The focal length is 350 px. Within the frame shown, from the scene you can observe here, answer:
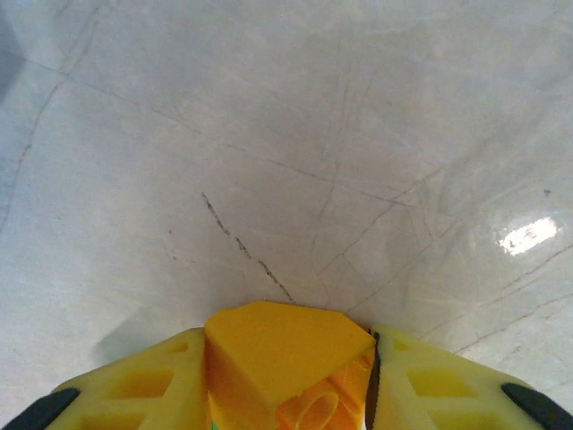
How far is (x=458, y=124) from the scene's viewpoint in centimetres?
7.3

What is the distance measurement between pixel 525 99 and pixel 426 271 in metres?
0.04

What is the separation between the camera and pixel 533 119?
0.229ft

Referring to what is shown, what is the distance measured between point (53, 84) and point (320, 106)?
0.07 meters

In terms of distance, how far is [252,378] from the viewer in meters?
0.07

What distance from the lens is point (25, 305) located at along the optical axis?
0.11 metres

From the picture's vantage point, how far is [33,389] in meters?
0.13

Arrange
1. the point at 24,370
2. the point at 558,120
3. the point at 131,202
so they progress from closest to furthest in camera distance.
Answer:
1. the point at 558,120
2. the point at 131,202
3. the point at 24,370

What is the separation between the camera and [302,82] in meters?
0.07

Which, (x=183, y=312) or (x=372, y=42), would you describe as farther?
(x=183, y=312)

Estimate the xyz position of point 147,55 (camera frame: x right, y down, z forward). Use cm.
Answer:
(-3.0, -3.6, 7.8)

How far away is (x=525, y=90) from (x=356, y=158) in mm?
35

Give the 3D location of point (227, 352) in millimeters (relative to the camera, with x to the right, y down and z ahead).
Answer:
(-12, 30, 78)

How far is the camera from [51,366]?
120 millimetres

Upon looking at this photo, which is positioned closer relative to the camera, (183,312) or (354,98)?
(354,98)

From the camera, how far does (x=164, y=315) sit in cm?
10.4

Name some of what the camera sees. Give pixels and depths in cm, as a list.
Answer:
- yellow-orange brick (273, 345): 7.9 cm
